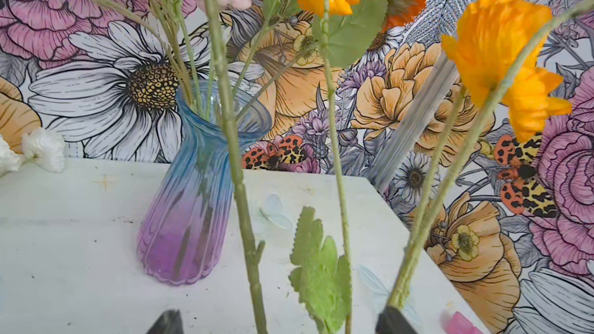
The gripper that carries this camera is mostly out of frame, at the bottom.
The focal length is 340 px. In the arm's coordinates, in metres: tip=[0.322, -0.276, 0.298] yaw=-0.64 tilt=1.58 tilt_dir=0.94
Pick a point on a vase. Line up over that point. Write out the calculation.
Vase: pixel (184, 226)
Spot straight below the gripper: below the image
Error right in the image ~ -0.035 m
Error up in the image ~ 0.240 m
Image right, in the arm's axes = (cos(yaw), sin(yaw)) = (cos(-0.64), sin(-0.64)) = (0.802, -0.597)
Image up, in the arm's axes = (-sin(yaw), cos(yaw)) = (0.597, 0.802)
Move = error right * image right + error up * image up = -0.035 * (0.802, -0.597) + 0.240 * (0.597, 0.802) = (0.115, 0.213) m
Goal = tip + move = (0.322, -0.276) + (0.115, 0.213) = (0.437, -0.063) m
Length of the move = sqrt(0.115**2 + 0.213**2) = 0.242 m
Lined up already (within 0.02 m)? 0.242 >= 0.02, so no
